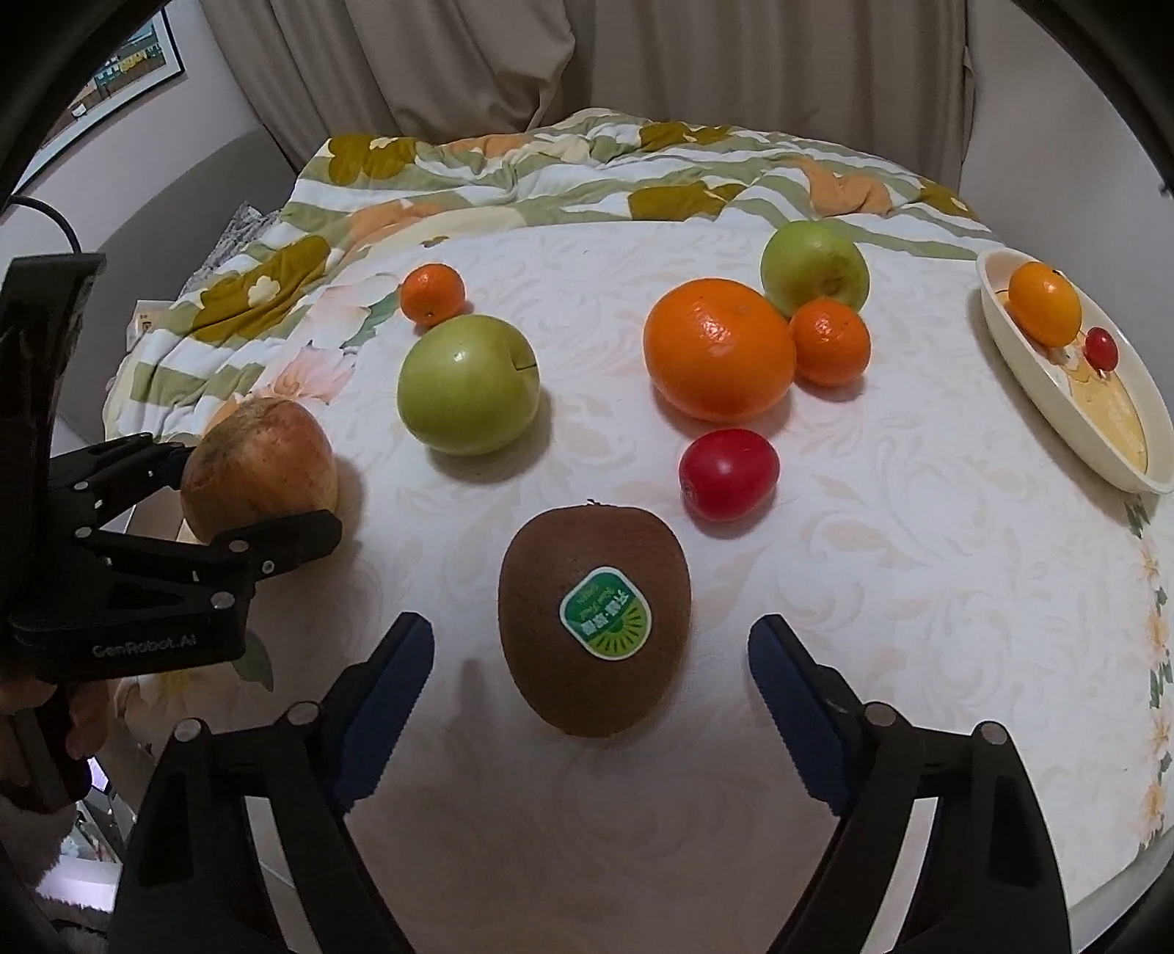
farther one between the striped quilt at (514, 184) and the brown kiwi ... The striped quilt.
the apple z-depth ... 124 mm.
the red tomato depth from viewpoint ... 133 mm.
